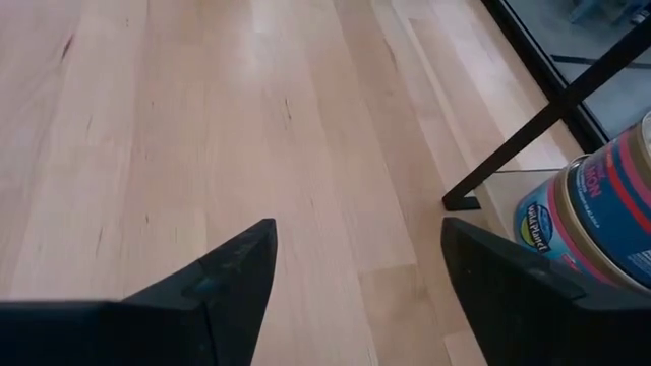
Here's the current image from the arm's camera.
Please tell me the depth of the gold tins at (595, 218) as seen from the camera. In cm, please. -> About 16.1 centimetres.
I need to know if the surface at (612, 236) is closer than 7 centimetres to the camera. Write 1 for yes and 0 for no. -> 0
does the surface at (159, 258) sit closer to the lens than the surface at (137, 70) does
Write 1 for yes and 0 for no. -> 1
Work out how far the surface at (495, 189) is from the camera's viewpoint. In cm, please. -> About 22.5 centimetres.
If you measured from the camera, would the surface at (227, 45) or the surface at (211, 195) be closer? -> The surface at (211, 195).
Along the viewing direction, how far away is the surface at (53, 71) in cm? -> About 23.6 centimetres.
